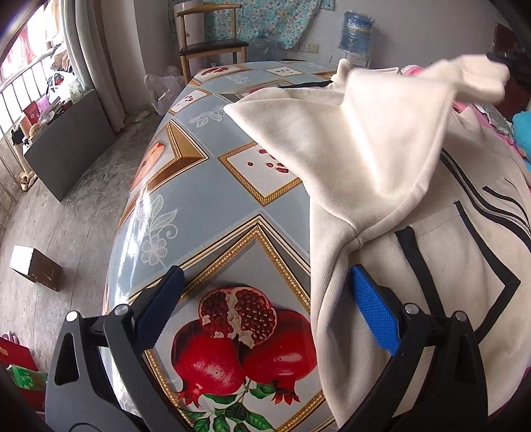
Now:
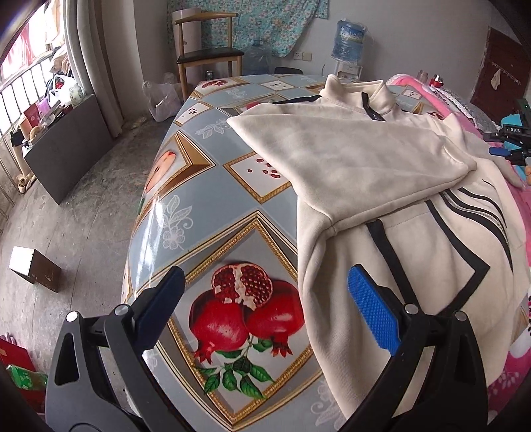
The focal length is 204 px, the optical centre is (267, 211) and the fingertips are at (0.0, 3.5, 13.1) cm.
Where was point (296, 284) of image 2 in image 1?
[308, 315]
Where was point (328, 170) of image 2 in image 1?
[345, 165]
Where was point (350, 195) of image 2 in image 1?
[374, 195]
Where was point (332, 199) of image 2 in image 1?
[353, 201]
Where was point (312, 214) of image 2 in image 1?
[329, 221]
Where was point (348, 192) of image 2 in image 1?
[371, 192]
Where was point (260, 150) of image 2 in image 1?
[262, 140]
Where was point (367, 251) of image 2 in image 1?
[396, 265]
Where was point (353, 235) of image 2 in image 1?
[381, 247]
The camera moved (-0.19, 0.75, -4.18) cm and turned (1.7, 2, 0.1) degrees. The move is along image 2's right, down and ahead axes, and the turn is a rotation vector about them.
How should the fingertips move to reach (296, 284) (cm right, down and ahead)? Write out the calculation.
In image 1: (308, 315)
Lens distortion: too large to triangulate
Depth ≈ 14.5 cm
Right of the camera ≈ 2.2 cm
Down from the camera ≈ 5.5 cm
From the fingertips = (right, down, depth) - fingertips = (2.2, 5.5, 14.5) - (0.0, 3.5, 13.1) = (2.2, 2.0, 1.4) cm
Is that point where the fingertips would close? no
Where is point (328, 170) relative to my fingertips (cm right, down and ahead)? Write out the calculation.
In image 1: (345, 165)
Lens distortion: too large to triangulate
Depth ≈ 19.7 cm
Right of the camera ≈ 6.2 cm
Down from the camera ≈ -4.1 cm
From the fingertips = (right, down, depth) - fingertips = (6.2, -4.1, 19.7) - (0.0, 3.5, 13.1) = (6.2, -7.6, 6.6) cm
Is that point where the fingertips would close? no
